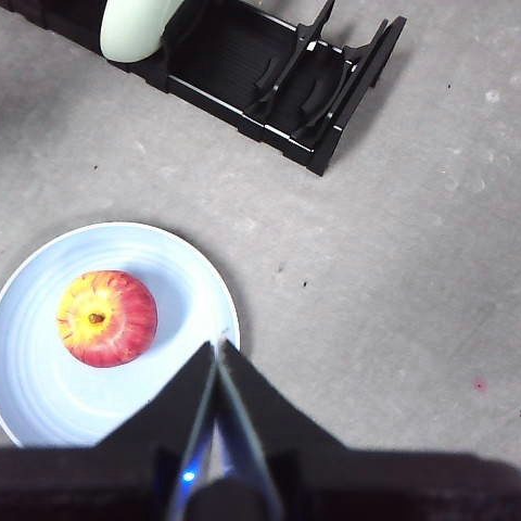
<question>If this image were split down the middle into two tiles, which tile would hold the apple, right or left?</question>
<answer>left</answer>
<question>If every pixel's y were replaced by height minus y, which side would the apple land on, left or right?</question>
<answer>left</answer>
